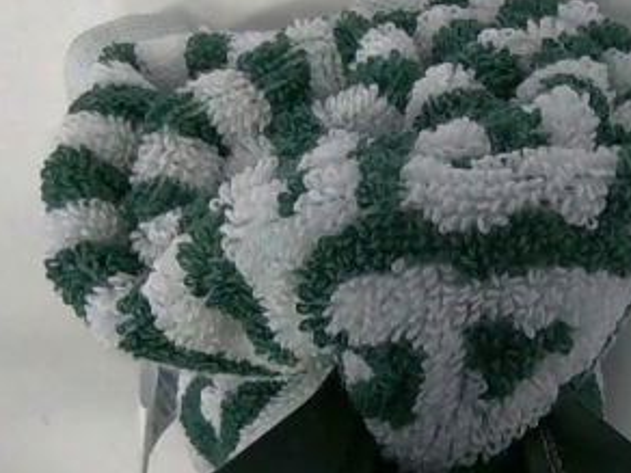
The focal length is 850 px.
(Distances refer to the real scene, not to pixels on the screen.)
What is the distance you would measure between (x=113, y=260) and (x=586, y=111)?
0.224 feet

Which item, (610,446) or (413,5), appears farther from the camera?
(413,5)

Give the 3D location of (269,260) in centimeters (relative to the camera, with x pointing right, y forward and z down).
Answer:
(-0.5, 10.2, 0.3)

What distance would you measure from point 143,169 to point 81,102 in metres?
0.018

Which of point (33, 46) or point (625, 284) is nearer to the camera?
point (625, 284)

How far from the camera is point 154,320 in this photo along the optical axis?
11.8 cm

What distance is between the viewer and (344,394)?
0.363 ft

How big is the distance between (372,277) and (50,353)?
0.843 feet

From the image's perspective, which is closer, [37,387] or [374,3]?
[374,3]

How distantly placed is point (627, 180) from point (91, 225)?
75mm

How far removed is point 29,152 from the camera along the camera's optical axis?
0.863 feet

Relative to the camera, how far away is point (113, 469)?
13.98 inches

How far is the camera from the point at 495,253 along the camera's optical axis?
3.66 inches

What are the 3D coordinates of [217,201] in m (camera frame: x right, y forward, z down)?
(-0.012, 0.113, -0.004)

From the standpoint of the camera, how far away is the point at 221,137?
0.432ft

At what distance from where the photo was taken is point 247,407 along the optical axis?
0.497ft

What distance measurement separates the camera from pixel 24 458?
405 mm

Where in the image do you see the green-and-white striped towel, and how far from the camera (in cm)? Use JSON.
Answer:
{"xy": [381, 214], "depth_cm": 9.5}
